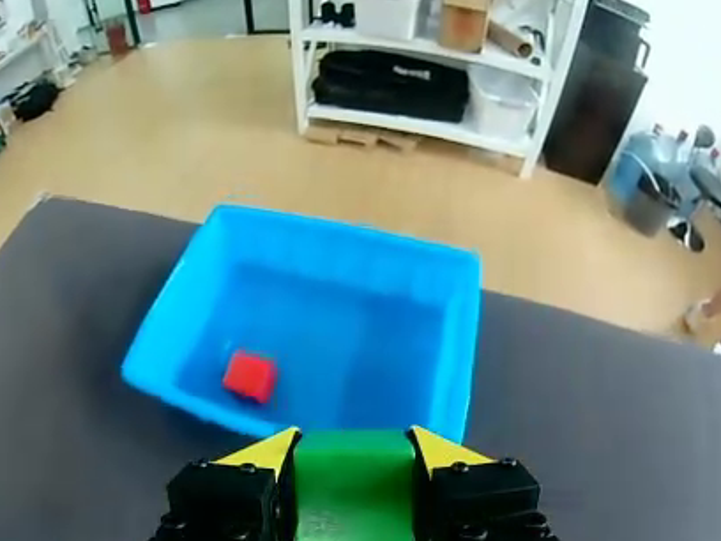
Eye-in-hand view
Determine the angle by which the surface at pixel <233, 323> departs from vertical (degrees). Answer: 86 degrees
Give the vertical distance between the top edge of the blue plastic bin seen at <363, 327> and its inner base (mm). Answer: 71 millimetres
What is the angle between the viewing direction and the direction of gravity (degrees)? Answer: 38 degrees
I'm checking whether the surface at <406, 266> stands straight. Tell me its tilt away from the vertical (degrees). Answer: 5 degrees
